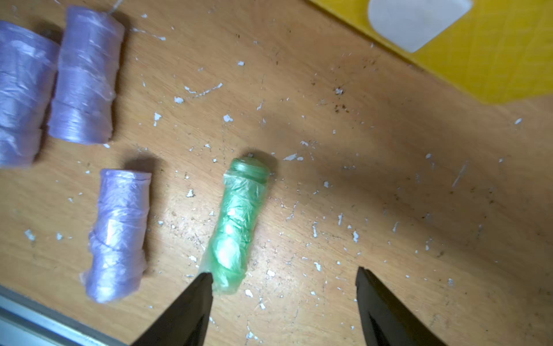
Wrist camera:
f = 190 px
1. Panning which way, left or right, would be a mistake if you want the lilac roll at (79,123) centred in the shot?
right
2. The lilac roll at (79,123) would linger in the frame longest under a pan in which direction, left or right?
left
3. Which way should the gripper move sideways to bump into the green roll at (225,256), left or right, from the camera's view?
left
